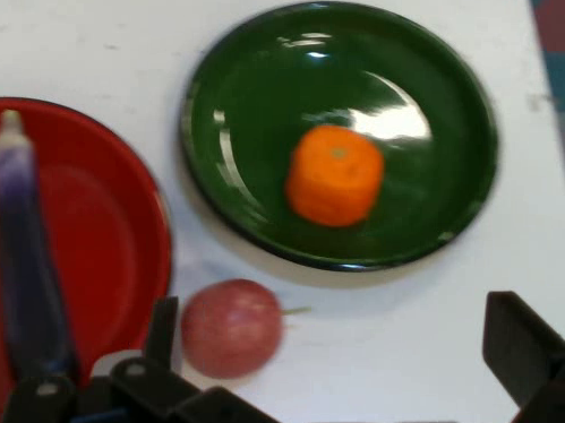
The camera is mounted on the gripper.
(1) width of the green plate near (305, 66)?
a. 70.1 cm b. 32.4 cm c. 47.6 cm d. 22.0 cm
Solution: d
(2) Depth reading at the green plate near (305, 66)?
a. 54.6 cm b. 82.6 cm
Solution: a
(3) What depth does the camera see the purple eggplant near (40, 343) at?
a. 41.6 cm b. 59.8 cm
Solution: a
